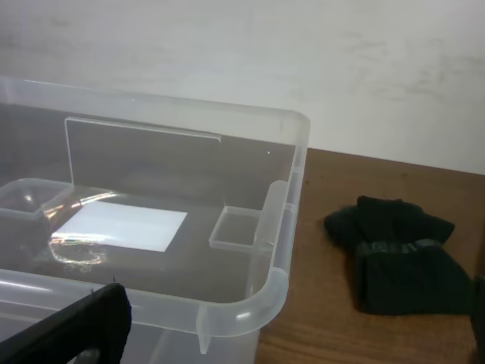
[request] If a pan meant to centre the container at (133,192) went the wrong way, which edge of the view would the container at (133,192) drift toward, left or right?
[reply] left
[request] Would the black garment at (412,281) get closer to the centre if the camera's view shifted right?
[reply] yes
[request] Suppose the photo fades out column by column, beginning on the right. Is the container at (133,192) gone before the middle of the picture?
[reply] no
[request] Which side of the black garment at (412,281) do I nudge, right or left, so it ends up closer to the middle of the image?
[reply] right
